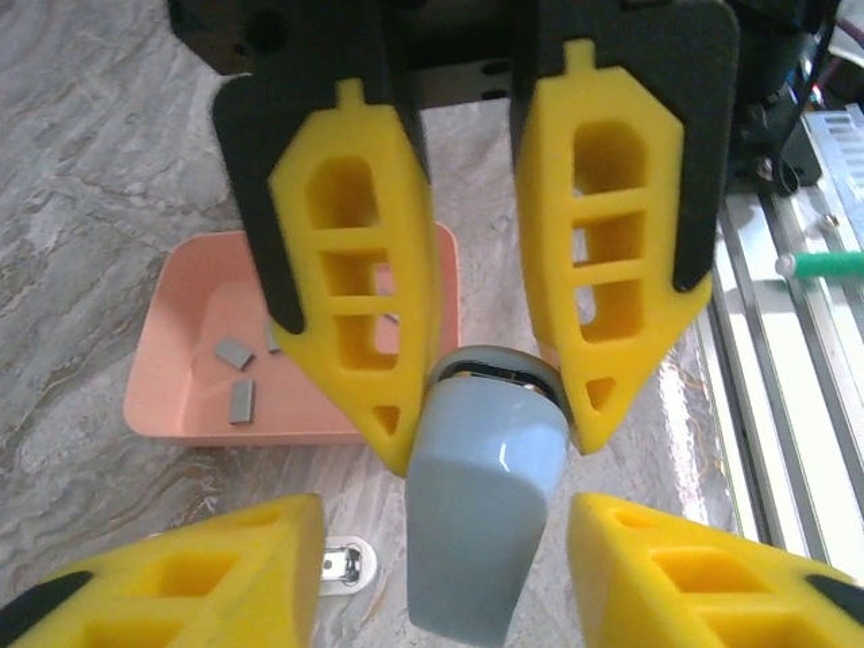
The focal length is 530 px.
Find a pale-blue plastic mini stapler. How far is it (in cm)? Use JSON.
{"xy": [479, 527], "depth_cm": 8.3}
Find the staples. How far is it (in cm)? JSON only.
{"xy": [234, 354], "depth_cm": 33.1}
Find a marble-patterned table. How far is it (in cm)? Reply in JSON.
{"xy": [81, 162], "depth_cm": 44.3}
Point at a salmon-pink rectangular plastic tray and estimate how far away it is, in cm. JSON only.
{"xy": [176, 392], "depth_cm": 32.0}
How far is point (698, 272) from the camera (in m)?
0.081
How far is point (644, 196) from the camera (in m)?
0.077
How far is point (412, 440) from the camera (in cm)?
9.3
